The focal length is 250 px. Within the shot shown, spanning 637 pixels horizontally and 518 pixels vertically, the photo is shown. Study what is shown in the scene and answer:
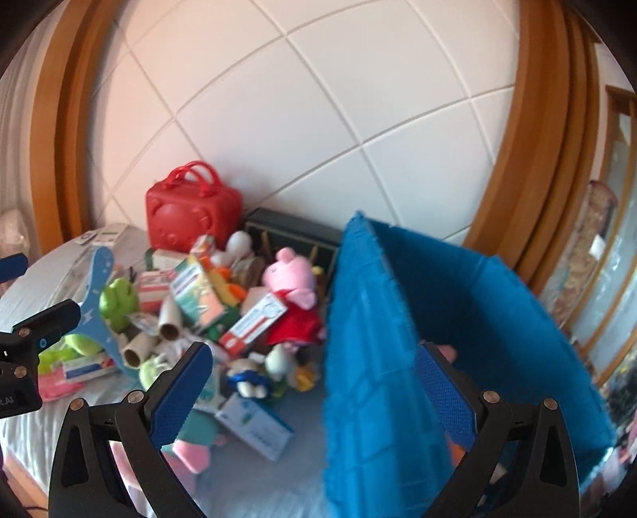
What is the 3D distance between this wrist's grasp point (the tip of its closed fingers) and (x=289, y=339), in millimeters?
290

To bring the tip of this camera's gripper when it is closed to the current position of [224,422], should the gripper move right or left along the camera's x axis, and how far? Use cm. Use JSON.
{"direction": "left", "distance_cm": 13.2}

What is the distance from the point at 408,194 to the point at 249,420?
720 millimetres

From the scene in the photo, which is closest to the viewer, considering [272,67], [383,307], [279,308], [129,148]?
[383,307]

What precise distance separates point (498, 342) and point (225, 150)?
0.879 metres

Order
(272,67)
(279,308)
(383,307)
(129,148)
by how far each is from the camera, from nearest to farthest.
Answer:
(383,307)
(279,308)
(272,67)
(129,148)

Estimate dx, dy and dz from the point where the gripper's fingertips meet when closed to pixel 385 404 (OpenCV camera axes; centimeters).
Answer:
(5.3, 6.4, 3.1)

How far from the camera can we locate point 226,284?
48.0 centimetres

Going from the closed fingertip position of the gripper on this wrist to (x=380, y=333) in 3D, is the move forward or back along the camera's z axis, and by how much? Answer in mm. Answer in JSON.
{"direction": "forward", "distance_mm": 91}

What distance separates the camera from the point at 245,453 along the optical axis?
30.4cm

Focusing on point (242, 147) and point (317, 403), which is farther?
point (242, 147)

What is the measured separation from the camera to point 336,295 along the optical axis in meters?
0.438

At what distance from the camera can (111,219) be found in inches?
29.13

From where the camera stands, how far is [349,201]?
0.718m

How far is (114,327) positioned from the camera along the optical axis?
0.352 metres

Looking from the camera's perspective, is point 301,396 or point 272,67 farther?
point 272,67

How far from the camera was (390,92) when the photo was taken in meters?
0.535

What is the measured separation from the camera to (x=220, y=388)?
1.083ft

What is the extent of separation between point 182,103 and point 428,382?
85.7 cm

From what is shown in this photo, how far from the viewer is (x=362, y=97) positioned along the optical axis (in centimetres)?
55.2

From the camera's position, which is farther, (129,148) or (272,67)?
(129,148)

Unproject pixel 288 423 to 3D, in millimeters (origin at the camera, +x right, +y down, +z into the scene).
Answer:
(-44, 267, 370)

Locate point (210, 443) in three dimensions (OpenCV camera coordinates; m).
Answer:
(-0.150, 0.249, 0.269)

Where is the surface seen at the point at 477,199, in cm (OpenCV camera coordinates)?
(56.4, -24.9, 68.2)

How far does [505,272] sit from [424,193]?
14.23 inches

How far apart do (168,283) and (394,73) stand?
0.794 metres

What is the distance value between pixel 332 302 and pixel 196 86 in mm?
728
